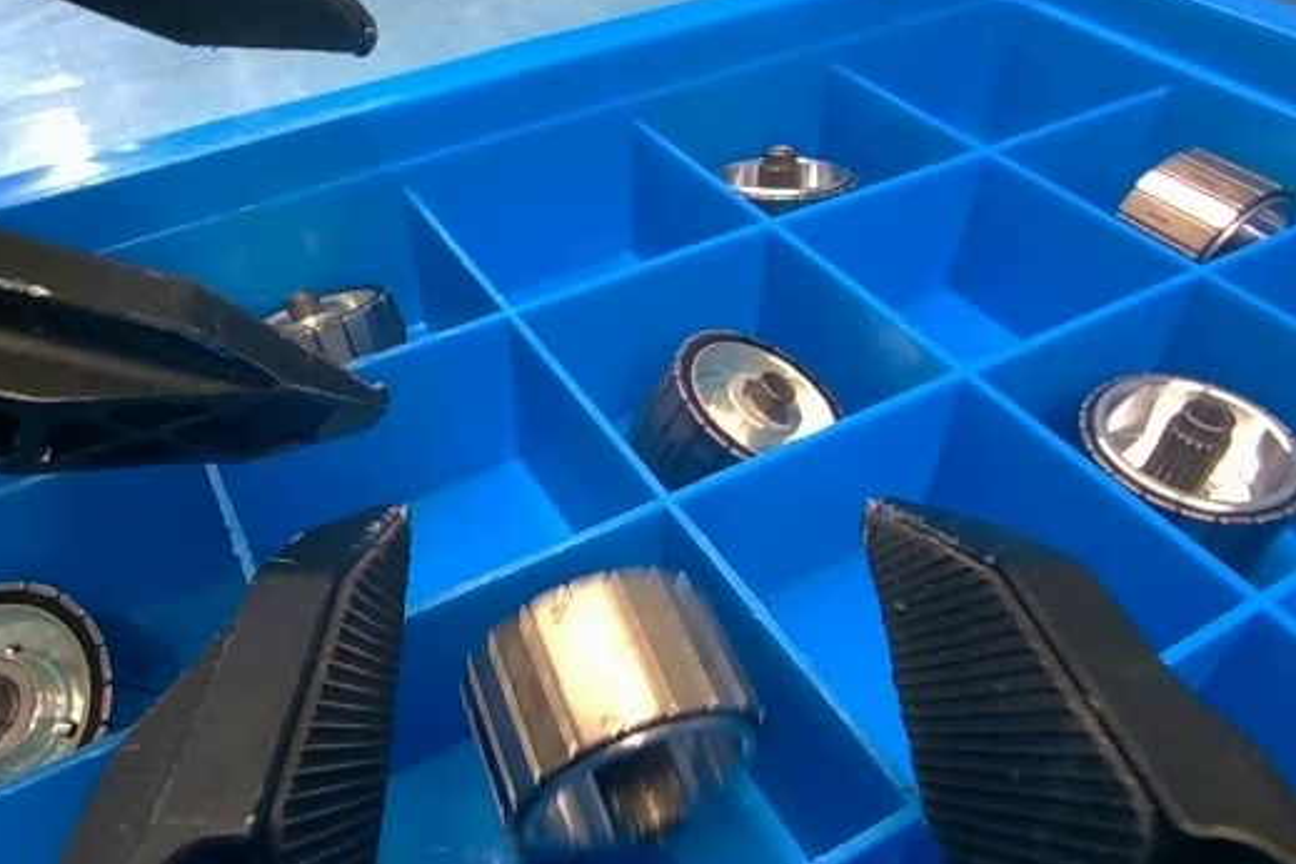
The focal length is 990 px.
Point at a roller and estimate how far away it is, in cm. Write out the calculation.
Position in the image: (613, 710)
Edge pixels: (484, 761), (737, 660)
Apparent span = sqrt((737 - 484)^2 + (761 - 660)^2) = 272 px
True span ≈ 3.7 cm
Distance from the camera = focal length * true span / apparent span = 990 * 3.7 / 272 = 13.5 cm
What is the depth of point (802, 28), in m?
0.223
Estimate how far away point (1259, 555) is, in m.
0.160
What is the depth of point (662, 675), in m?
0.126
